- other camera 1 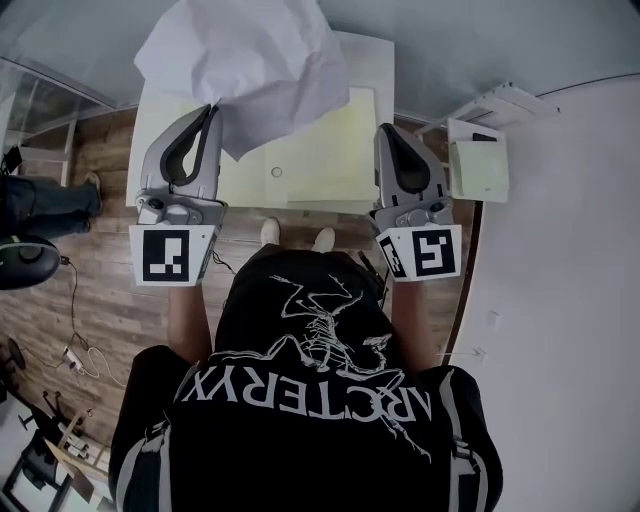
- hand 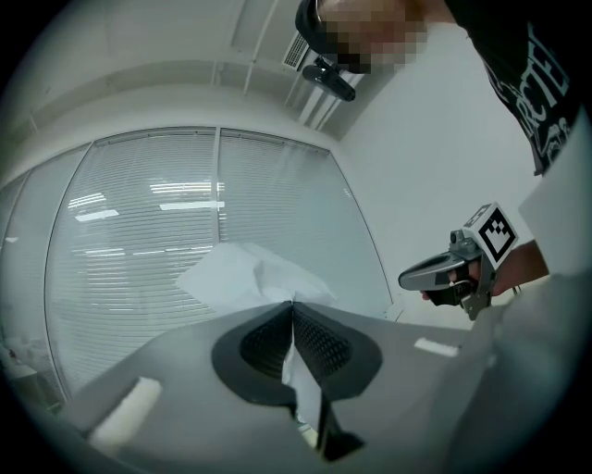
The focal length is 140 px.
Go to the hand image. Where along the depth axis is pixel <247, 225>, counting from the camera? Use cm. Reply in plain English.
Its depth is about 67.0 centimeters.
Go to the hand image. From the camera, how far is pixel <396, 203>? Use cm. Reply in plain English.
Estimated at 102.6 centimeters.
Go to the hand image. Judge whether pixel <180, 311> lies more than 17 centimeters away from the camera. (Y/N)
Y
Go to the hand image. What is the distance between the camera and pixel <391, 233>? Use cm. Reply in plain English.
Somewhere near 106.4 centimeters.
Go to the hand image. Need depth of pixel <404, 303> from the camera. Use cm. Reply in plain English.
It's roughly 93.1 centimeters from the lens.
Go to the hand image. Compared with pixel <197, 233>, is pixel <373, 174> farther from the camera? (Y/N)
Y
